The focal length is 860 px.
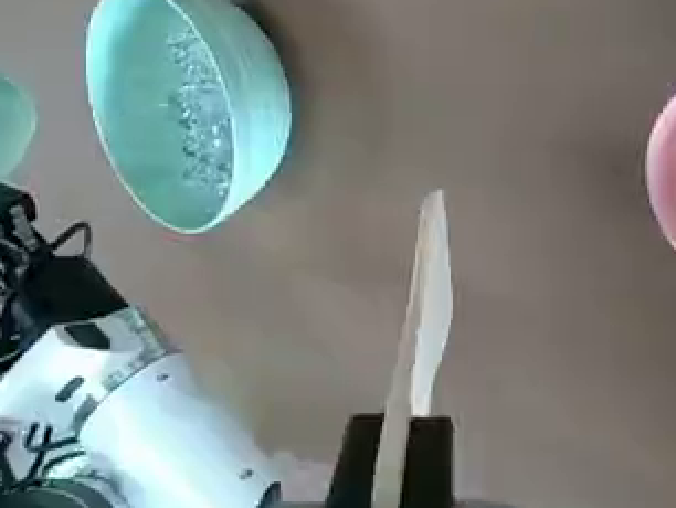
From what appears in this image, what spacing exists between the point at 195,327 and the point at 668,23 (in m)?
0.647

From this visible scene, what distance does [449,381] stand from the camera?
0.687m

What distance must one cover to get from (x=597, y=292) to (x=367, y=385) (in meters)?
0.276

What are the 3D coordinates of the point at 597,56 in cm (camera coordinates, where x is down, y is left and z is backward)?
(-11.6, -15.3, -48.3)

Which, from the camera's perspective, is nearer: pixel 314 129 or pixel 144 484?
pixel 144 484

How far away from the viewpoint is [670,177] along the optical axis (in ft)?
1.399

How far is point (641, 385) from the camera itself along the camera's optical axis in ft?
1.804

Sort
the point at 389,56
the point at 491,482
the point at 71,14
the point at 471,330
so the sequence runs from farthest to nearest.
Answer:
the point at 71,14, the point at 491,482, the point at 471,330, the point at 389,56

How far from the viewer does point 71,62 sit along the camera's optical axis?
3.126 ft

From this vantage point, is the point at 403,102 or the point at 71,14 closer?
the point at 403,102

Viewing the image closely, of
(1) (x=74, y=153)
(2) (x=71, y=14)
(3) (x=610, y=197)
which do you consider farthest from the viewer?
(1) (x=74, y=153)

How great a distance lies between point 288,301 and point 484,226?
266 mm

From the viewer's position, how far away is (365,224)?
69.3 centimetres

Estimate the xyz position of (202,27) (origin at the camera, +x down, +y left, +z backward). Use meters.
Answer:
(-0.158, 0.094, -0.599)

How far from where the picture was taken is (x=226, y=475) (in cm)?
51.6

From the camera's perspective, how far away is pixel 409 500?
12.3 centimetres

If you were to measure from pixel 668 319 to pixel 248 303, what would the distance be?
1.485 ft

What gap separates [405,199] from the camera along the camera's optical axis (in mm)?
648

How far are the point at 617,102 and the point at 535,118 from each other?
6.1 centimetres

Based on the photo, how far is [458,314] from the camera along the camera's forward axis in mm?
652

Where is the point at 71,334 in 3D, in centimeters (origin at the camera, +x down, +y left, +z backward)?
(4.6, 15.6, -54.1)

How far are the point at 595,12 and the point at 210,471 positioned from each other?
0.344 metres

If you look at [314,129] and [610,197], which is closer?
[610,197]
